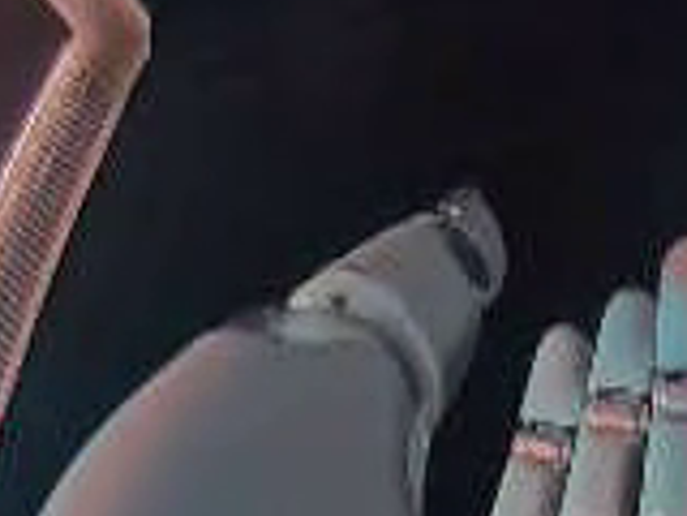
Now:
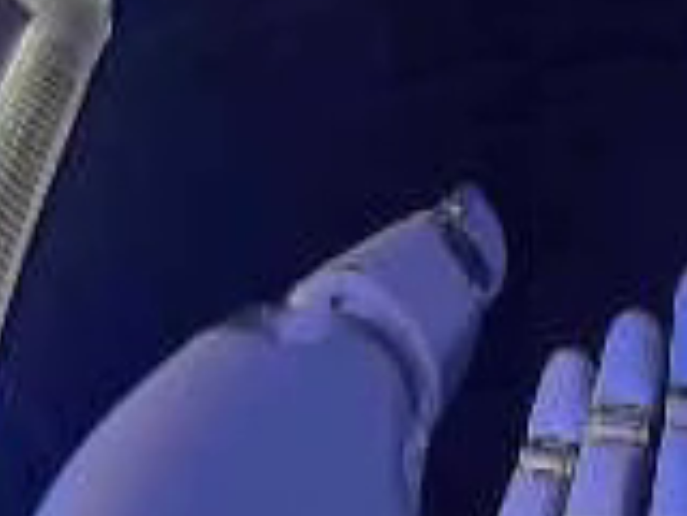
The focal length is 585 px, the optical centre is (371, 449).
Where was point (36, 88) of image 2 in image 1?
[72, 104]
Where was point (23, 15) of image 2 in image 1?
[62, 30]
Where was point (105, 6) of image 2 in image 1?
[143, 28]
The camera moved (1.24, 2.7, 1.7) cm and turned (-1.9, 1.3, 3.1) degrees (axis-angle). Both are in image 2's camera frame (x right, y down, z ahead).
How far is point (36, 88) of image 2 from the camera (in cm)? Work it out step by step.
In image 1: (72, 104)
Lens distortion: too large to triangulate
Depth by eye ≈ 136.7 cm
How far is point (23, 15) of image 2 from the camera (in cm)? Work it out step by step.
In image 1: (62, 30)
Lens distortion: too large to triangulate
Depth by eye ≈ 131.6 cm
